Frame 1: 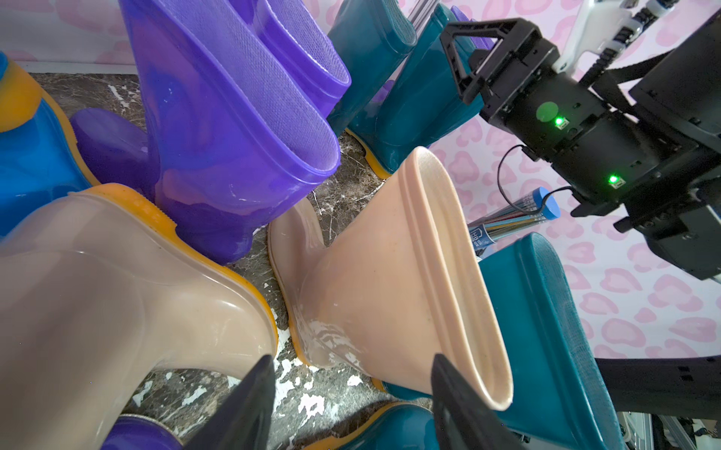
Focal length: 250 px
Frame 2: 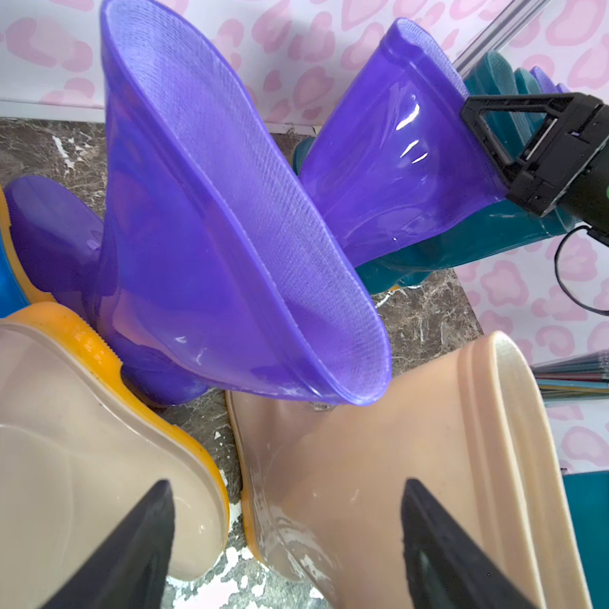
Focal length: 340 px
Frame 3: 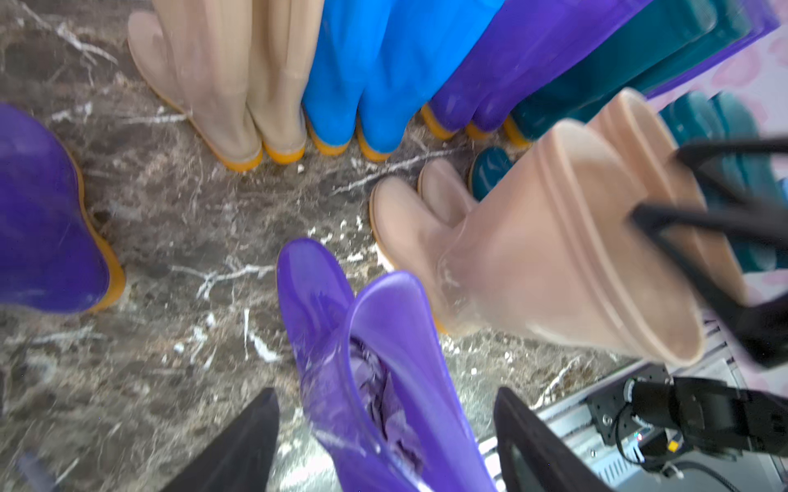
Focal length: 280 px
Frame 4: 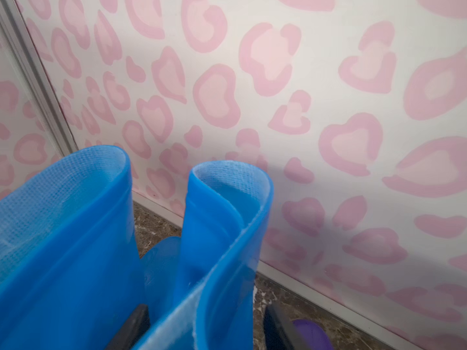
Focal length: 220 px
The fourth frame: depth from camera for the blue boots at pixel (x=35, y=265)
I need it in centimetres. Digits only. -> 9
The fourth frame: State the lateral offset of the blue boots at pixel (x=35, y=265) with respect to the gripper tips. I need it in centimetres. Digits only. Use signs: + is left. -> 7
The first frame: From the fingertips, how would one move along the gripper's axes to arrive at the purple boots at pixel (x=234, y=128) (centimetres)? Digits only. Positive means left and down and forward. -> (7, -7, 9)
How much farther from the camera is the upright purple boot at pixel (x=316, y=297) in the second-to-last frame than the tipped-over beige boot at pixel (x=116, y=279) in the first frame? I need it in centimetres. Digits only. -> 14
